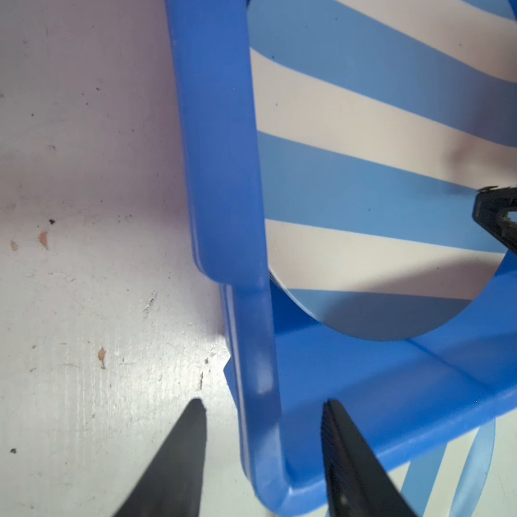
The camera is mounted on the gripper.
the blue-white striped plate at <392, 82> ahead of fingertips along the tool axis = 11.8 cm
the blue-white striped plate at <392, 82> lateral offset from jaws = 6.8 cm right
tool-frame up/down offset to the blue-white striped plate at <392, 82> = 7.9 cm up
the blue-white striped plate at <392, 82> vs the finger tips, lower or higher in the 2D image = higher
